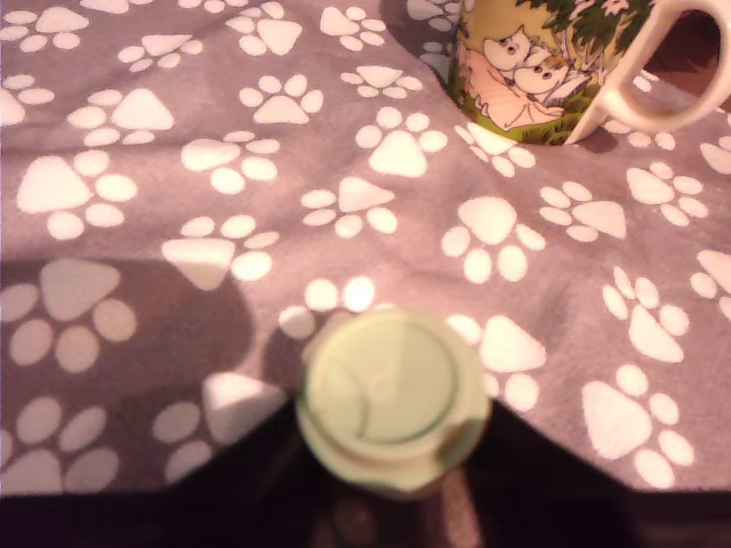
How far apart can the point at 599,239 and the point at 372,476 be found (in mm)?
131

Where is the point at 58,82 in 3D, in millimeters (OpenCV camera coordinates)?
(-114, -72, 190)

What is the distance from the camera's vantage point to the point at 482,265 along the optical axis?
0.539 feet

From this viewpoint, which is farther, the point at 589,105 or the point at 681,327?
the point at 589,105

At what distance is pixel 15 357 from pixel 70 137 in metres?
0.08

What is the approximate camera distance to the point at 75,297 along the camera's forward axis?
140 mm

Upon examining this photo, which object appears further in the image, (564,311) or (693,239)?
(693,239)

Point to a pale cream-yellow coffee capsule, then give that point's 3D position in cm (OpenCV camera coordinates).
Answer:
(393, 394), at (0.4, 2.0, 8.9)

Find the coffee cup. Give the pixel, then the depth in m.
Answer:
(537, 62), 0.180 m

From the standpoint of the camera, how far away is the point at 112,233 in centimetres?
15.4

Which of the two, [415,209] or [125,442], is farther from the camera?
[415,209]

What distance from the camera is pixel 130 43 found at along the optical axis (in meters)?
0.21

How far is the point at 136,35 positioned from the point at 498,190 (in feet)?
0.53

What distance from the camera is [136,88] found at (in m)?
0.19

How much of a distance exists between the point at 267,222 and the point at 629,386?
0.390ft

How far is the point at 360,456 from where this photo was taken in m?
0.08

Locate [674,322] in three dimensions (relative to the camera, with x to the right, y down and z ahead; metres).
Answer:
(0.096, 0.014, 0.164)

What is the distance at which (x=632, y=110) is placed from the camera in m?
0.19

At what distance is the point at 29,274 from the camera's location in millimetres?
141
